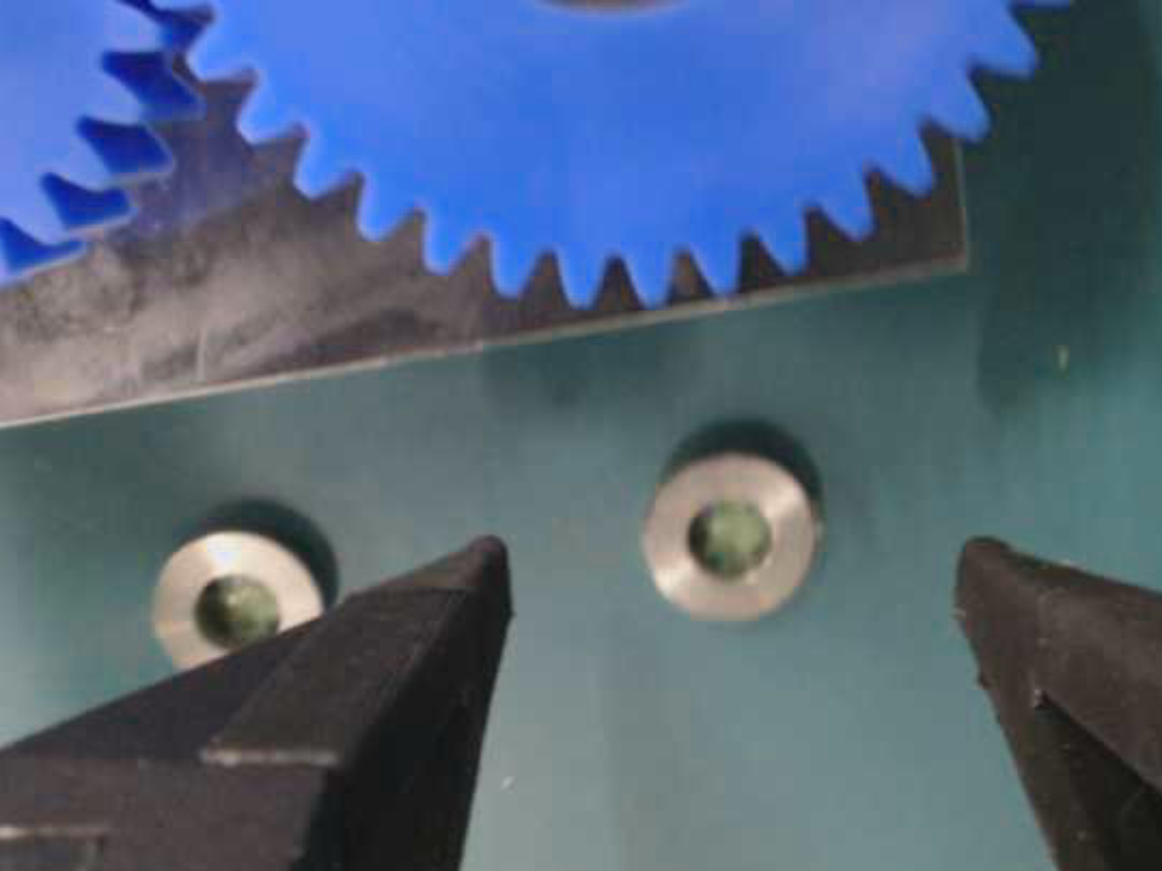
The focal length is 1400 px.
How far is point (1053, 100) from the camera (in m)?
0.186
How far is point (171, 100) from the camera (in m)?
0.134
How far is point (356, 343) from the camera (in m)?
0.172
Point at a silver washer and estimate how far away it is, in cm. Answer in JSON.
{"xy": [734, 535], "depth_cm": 20.5}
